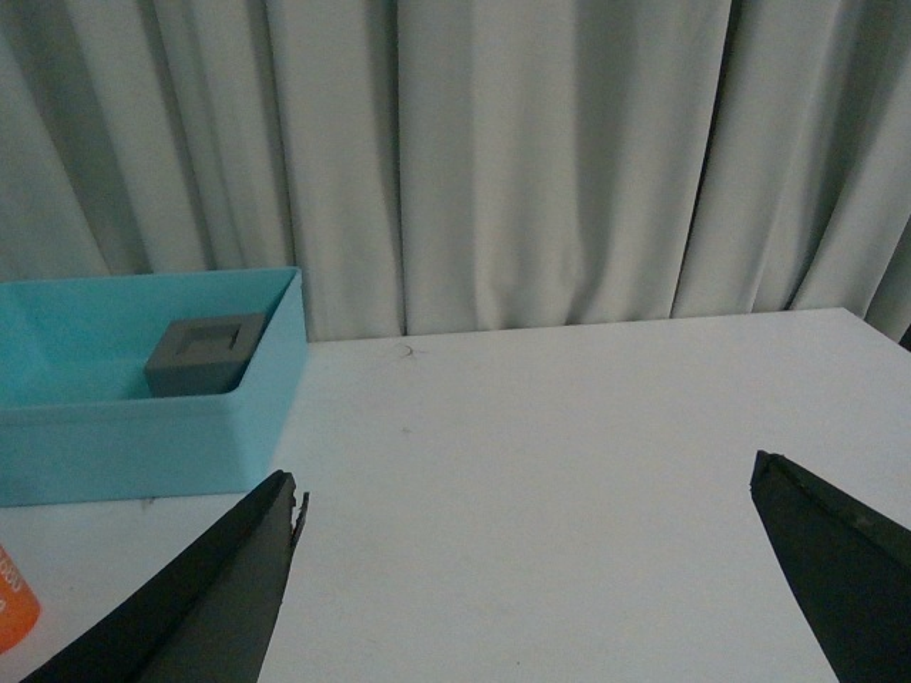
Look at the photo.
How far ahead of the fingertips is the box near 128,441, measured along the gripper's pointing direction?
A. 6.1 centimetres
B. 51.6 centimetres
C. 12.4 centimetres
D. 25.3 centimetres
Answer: D
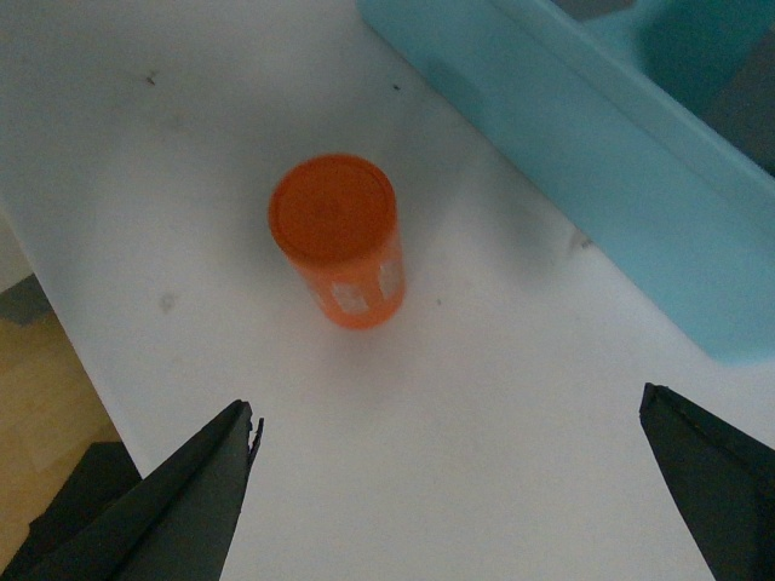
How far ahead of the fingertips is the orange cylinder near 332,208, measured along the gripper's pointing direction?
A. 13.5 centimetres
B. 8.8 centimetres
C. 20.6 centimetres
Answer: B
